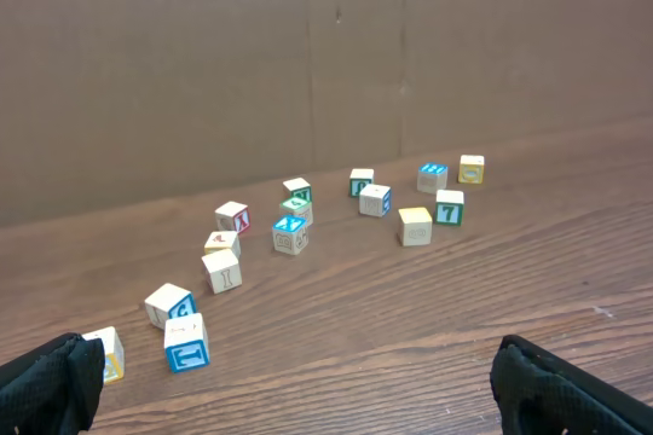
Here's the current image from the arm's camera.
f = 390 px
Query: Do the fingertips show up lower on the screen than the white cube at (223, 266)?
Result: yes
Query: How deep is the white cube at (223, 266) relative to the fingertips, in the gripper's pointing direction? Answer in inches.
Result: about 10.0 inches
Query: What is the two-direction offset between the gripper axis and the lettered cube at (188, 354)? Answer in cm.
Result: 7.3 centimetres left and 15.7 centimetres down
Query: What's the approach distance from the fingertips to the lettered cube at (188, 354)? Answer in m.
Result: about 0.156 metres
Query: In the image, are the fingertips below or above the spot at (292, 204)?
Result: below
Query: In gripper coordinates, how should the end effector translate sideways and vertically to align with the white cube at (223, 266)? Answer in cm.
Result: 5.7 centimetres left and 13.9 centimetres down
